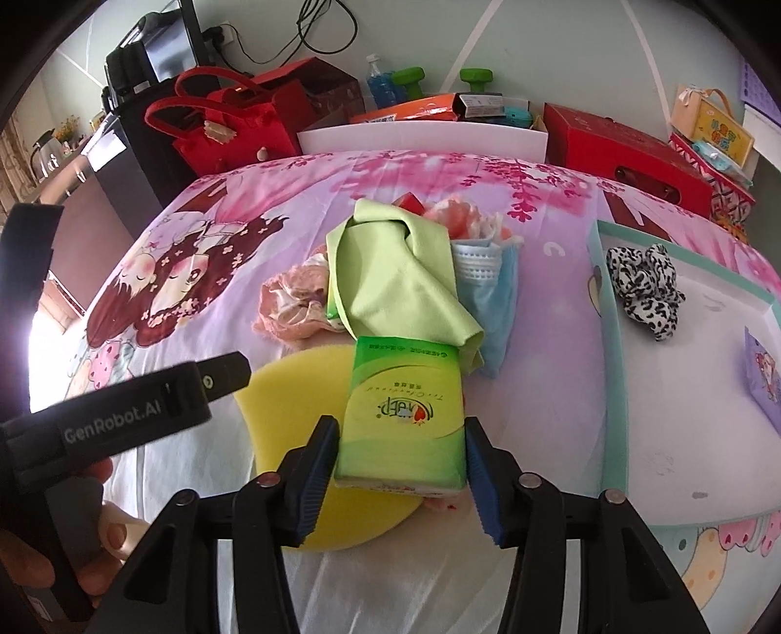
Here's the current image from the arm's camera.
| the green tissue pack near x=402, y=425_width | 1.7 inches |
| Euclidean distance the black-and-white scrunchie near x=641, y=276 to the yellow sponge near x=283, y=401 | 9.0 inches |
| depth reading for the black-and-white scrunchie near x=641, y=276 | 5.8 inches |
